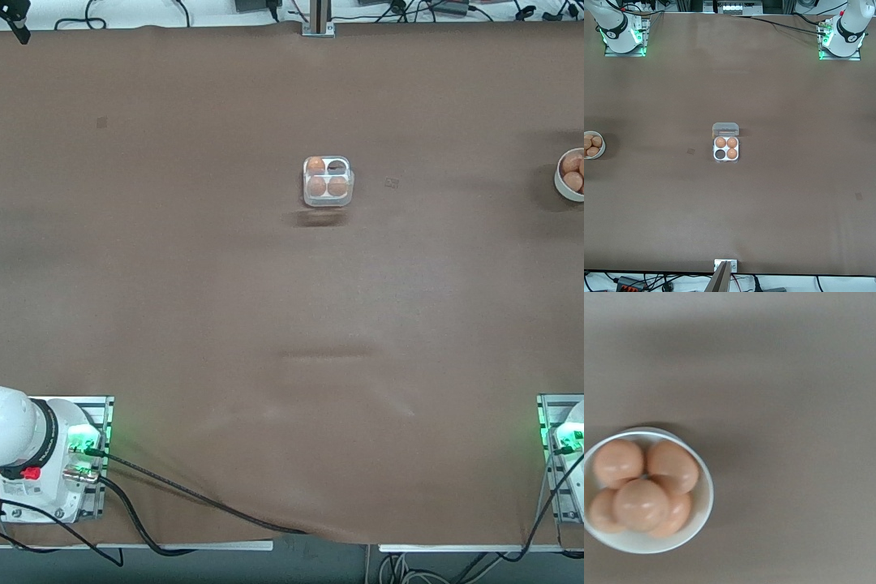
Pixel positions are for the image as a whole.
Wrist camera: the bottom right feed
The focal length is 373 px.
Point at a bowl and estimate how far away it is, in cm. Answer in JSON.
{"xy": [644, 543], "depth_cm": 34.6}
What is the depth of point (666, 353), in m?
0.31
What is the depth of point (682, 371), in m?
0.32
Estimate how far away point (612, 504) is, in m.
0.32
